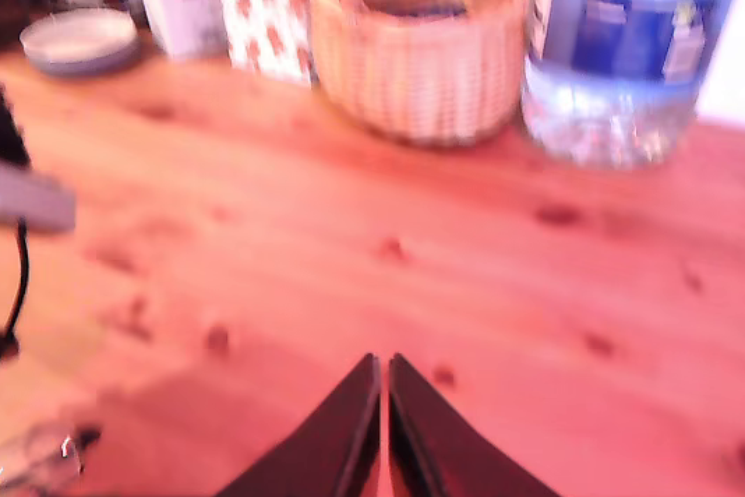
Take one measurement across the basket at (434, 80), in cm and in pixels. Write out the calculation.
Real size ~ 19.2 cm
Edge pixels: (311, 24), (523, 24)
Size in the image = 523 - 311 = 212 px
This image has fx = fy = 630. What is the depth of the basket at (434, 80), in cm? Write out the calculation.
Depth = focal length * real size / size in the image = 630 * 19.2 / 212 = 57.1 cm
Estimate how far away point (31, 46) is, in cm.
71.1
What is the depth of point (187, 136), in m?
0.61
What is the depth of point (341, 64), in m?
0.58
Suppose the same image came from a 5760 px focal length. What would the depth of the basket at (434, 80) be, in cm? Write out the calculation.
Depth = focal length * real size / size in the image = 5760 * 19.2 / 212 = 521.7 cm
